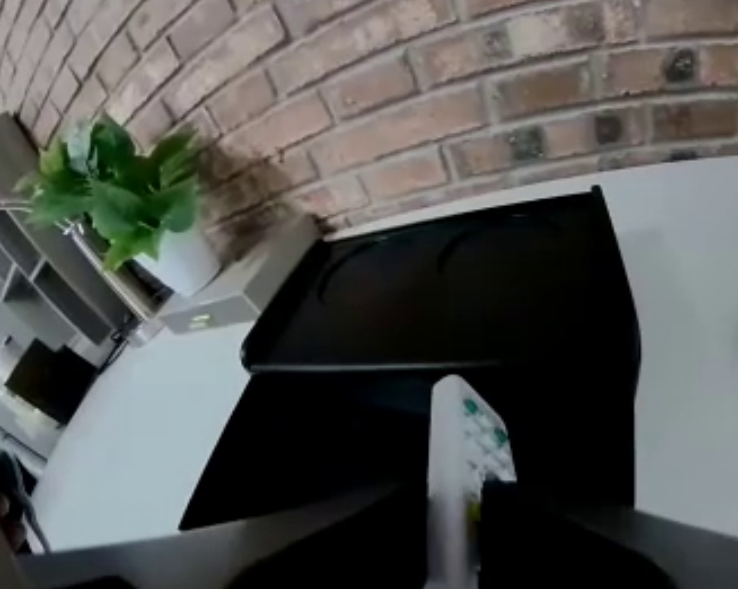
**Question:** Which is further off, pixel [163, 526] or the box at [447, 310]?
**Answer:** pixel [163, 526]

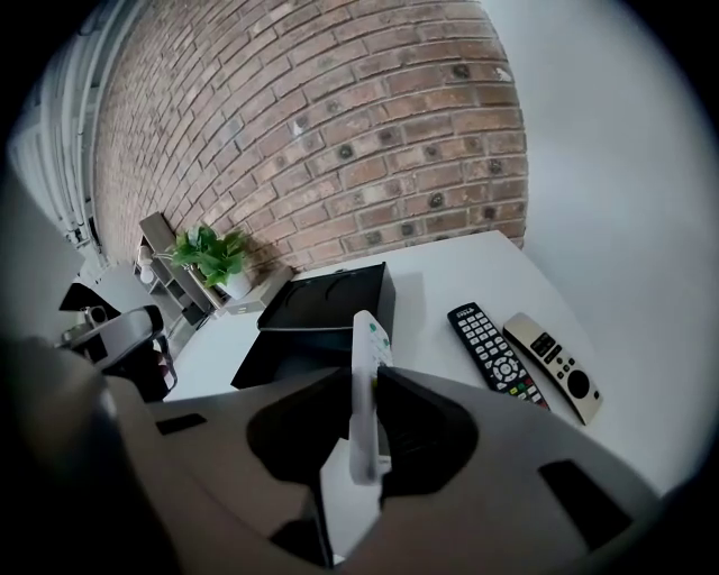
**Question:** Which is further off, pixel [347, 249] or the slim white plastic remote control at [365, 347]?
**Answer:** pixel [347, 249]

